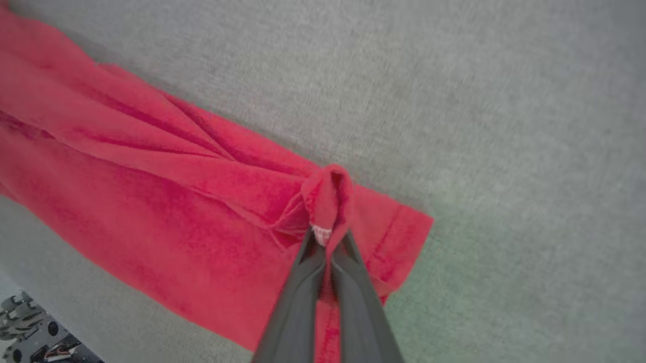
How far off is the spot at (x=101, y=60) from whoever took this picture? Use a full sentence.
The estimated depth of the spot at (x=101, y=60) from the camera is 172mm.
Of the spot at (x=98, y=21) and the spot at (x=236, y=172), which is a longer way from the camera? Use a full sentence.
Between the spot at (x=98, y=21) and the spot at (x=236, y=172), the more distant from the lens is the spot at (x=98, y=21).
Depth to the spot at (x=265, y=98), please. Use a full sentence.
From the viewpoint of this photo, the spot at (x=265, y=98) is 149mm away.
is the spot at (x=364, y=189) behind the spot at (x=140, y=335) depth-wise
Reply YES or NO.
NO.
